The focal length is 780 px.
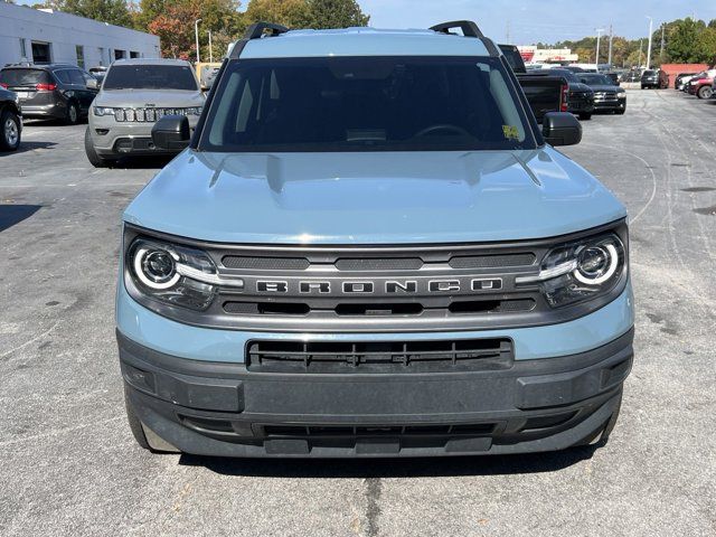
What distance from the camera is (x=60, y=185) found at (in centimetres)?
1128

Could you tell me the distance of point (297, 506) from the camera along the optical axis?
2984 mm

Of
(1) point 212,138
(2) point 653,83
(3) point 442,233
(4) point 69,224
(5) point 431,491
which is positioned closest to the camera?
(3) point 442,233

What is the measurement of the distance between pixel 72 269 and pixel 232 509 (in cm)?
427

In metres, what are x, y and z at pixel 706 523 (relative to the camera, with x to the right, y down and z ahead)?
(1.29, 0.94, 2.86)

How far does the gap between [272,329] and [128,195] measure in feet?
27.0

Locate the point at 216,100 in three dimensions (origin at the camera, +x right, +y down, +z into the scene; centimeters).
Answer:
(-75, -90, 413)

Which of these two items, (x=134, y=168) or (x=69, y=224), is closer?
(x=69, y=224)

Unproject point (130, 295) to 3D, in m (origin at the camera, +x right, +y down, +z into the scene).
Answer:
(-0.81, 0.10, 2.77)

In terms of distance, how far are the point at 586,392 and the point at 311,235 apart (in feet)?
3.57

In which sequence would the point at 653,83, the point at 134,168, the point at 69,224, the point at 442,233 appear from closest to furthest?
the point at 442,233 → the point at 69,224 → the point at 134,168 → the point at 653,83

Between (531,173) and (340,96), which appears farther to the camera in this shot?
(340,96)

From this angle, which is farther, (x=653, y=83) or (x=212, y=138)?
(x=653, y=83)

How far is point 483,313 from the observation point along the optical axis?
8.48 ft

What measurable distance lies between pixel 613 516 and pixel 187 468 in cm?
172

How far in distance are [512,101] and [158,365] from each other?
2.45 m

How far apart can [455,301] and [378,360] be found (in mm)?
324

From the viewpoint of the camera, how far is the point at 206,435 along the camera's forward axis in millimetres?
2785

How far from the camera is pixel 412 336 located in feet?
8.35

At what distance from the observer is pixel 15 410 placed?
387 cm

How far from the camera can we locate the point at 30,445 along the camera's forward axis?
11.5 ft

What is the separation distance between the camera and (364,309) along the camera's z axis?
259 centimetres

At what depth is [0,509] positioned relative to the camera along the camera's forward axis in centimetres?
301
